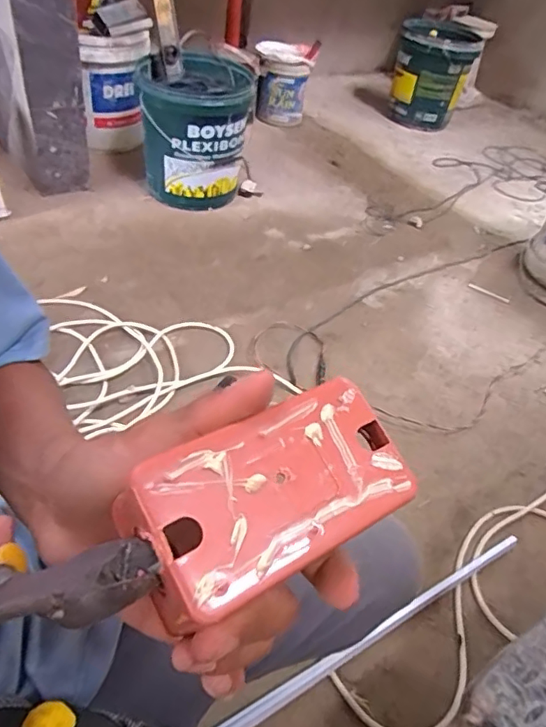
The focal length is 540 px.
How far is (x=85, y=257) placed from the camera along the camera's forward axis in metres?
1.265

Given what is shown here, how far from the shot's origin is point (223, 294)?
122.8 cm

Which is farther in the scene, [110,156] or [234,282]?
[110,156]

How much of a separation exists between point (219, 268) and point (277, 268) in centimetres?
14.6

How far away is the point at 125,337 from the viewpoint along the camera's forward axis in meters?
1.089

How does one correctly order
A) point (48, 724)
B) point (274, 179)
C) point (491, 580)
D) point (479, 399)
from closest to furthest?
point (48, 724), point (491, 580), point (479, 399), point (274, 179)

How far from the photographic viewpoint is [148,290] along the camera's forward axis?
1198mm

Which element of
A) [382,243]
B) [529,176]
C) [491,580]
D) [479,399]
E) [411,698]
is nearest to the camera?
[411,698]

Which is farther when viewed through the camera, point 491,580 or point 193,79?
point 193,79

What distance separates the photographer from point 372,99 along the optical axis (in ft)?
7.401

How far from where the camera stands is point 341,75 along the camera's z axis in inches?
96.36

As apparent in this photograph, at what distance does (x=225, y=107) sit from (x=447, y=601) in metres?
1.156

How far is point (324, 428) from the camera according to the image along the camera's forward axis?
0.207 meters

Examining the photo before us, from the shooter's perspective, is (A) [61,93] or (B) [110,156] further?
(B) [110,156]

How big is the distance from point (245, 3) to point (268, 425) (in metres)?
2.158

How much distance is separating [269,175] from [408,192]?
18.04 inches

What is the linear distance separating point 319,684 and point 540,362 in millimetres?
835

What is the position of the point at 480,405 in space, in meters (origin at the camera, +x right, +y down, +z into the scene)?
(0.412, 0.083, 1.077)

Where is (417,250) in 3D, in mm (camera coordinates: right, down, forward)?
(404, -318, 1515)

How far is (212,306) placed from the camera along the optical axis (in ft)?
3.921

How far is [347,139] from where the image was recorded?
6.564 ft

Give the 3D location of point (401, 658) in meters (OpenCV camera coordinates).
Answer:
(0.176, 0.405, 0.741)

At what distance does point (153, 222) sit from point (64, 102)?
346 mm
